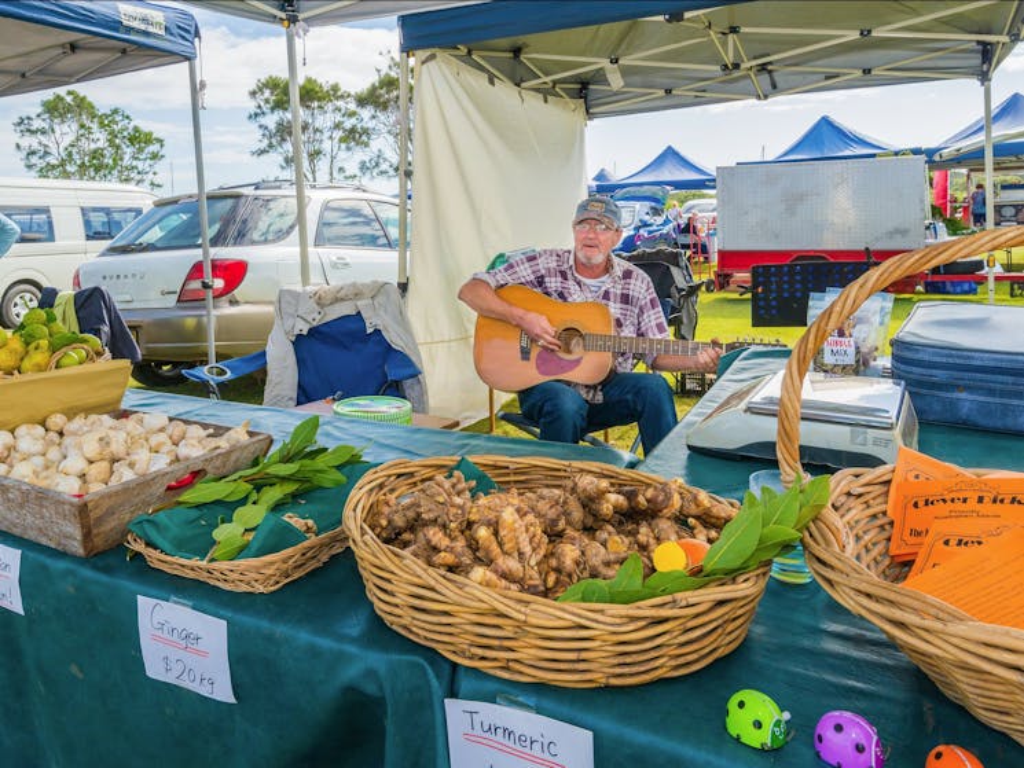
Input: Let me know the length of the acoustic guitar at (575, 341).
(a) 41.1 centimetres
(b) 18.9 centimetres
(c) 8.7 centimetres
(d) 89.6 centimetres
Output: d
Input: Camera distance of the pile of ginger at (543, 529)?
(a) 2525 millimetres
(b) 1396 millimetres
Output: b
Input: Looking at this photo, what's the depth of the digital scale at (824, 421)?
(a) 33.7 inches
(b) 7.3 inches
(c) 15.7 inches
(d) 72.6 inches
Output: d
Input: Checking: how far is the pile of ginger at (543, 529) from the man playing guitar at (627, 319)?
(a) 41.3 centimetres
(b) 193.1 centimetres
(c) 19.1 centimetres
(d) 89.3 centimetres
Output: b
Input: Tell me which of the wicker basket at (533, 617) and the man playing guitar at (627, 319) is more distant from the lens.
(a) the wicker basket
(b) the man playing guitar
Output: b
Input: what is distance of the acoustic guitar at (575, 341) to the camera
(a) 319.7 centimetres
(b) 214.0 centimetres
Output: a
